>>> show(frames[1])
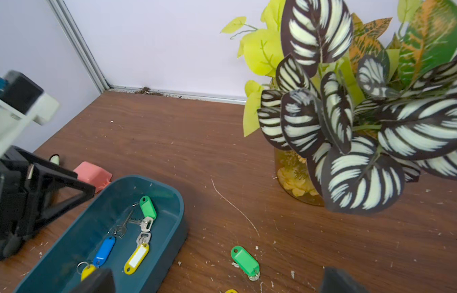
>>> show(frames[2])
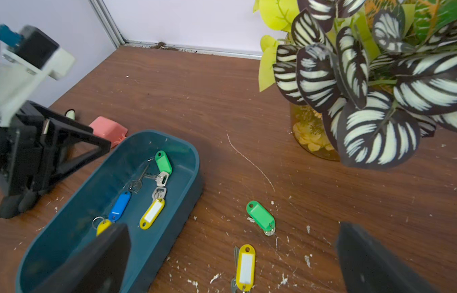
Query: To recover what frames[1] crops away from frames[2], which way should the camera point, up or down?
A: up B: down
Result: B
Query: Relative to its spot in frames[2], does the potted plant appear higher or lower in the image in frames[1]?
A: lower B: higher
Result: A
